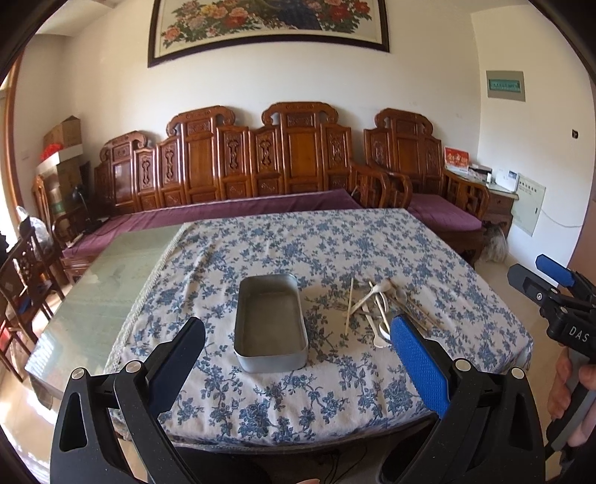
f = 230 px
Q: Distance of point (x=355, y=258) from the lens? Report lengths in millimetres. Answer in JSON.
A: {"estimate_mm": 648}
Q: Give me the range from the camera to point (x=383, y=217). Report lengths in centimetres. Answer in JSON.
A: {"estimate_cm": 90.4}
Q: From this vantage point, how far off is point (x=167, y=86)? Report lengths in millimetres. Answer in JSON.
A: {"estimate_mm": 1149}
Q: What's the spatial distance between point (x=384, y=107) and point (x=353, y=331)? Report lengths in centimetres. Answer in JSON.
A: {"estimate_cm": 166.6}
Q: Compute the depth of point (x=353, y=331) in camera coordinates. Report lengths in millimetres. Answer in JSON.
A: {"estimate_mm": 429}
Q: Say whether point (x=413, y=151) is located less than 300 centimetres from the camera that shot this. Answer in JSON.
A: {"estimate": true}
